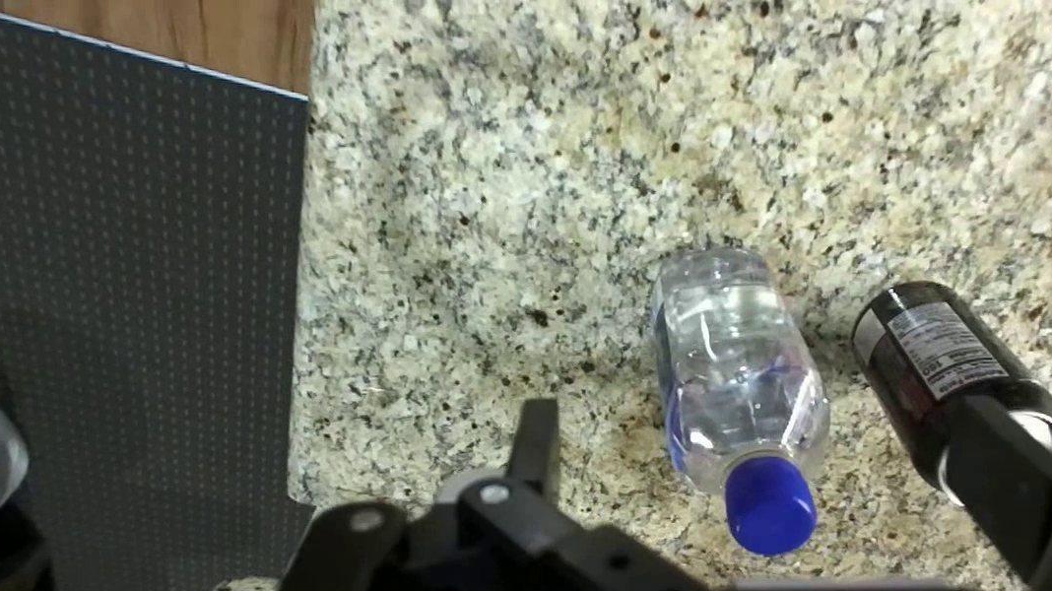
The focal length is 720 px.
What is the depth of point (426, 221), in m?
0.38
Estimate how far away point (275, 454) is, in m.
1.53
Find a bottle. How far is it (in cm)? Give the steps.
Pixel: (742, 383)
Opposite edges: (663, 413), (824, 391)
Size in the image = sqrt((824 - 663)^2 + (413 - 391)^2) = 162 px
Physical size: about 6.2 cm
Depth = focal length * physical size / size in the image = 720 * 6.2 / 162 = 27.6 cm
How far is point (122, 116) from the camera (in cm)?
118.0
